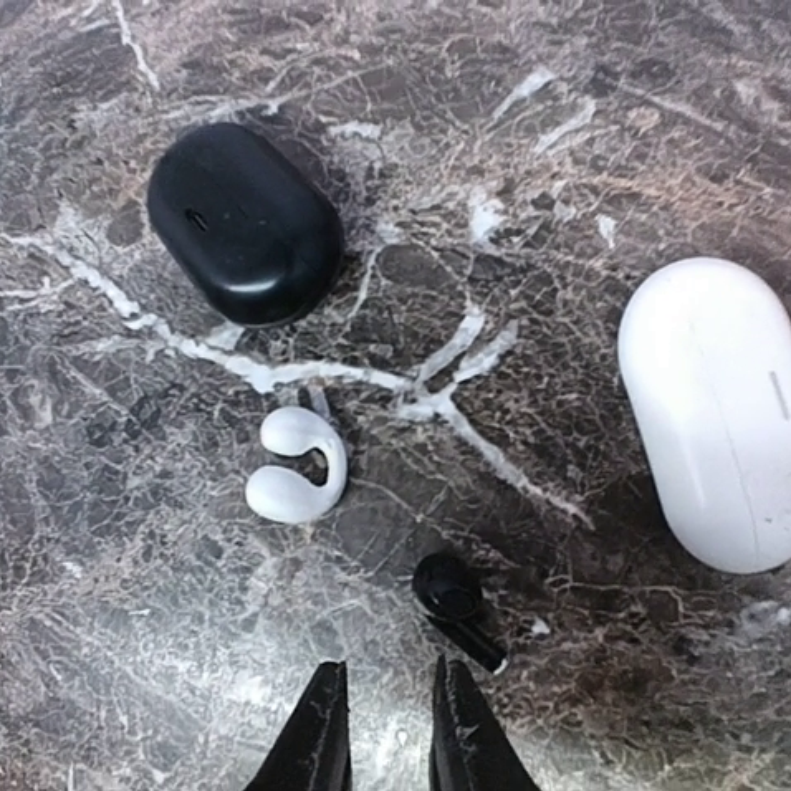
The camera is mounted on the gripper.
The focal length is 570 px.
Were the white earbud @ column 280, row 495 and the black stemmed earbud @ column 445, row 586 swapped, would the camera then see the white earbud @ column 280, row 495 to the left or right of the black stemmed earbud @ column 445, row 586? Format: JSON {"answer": "right"}
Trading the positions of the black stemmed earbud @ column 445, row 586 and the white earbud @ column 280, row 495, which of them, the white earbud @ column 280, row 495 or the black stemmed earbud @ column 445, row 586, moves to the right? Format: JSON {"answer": "the white earbud"}
